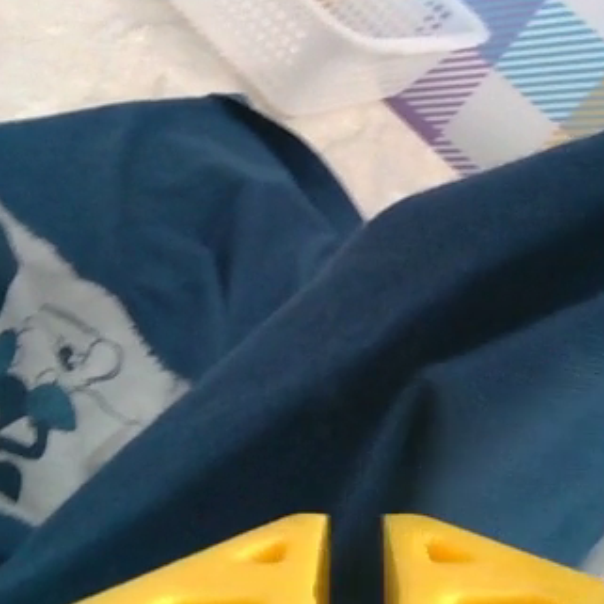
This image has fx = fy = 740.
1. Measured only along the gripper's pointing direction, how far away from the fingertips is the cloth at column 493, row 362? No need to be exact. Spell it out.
Twenty-one millimetres
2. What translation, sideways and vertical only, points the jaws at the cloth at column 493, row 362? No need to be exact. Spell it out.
Twenty millimetres to the right, fifteen millimetres up
